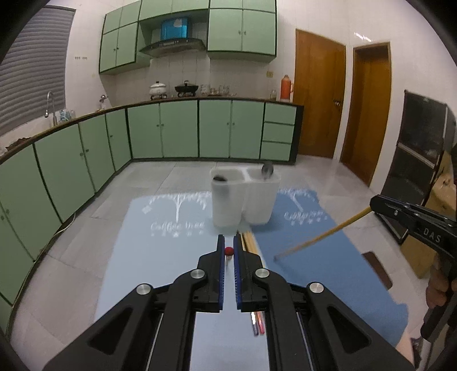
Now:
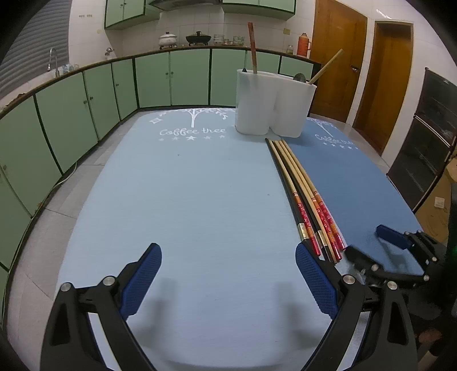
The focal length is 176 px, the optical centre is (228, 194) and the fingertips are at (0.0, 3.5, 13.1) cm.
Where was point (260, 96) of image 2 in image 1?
[230, 200]
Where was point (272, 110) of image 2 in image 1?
[241, 207]
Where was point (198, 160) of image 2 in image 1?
[182, 260]
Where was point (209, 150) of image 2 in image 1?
[189, 249]
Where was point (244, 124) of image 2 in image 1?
[218, 220]
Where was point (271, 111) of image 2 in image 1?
[241, 208]
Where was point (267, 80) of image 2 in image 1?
[236, 186]
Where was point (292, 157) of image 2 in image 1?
[256, 252]
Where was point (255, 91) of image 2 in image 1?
[226, 197]
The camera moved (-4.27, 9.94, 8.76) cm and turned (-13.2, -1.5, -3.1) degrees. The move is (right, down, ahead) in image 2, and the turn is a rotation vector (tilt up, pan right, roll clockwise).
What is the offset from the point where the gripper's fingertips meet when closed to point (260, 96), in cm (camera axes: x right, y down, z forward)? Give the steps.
Same point in image 1: (230, 200)
Lens distortion: too large to triangulate
Depth by eye: about 26.8 cm
Right of the camera: about 5.5 cm
Down from the camera: about -17.1 cm
Offset = (right, down, depth) - fingertips = (5.5, -17.1, 26.8) - (0.0, 3.5, 13.1) = (5.5, -20.6, 13.7) cm
Between the fingers? no
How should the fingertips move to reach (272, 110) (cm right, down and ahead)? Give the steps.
Same point in image 1: (241, 207)
Lens distortion: too large to triangulate
Depth by eye: about 29.7 cm
Right of the camera: about 8.2 cm
Down from the camera: about -15.9 cm
Offset = (right, down, depth) - fingertips = (8.2, -15.9, 29.7) - (0.0, 3.5, 13.1) = (8.2, -19.4, 16.6) cm
Between the fingers? no
